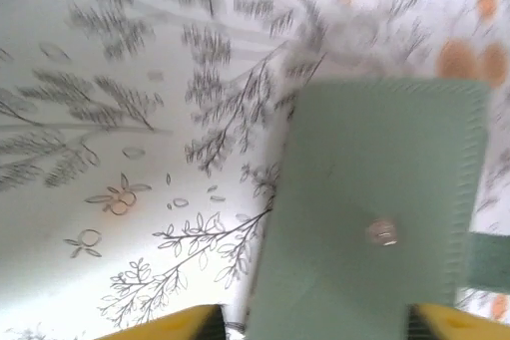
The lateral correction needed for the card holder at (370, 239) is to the right.
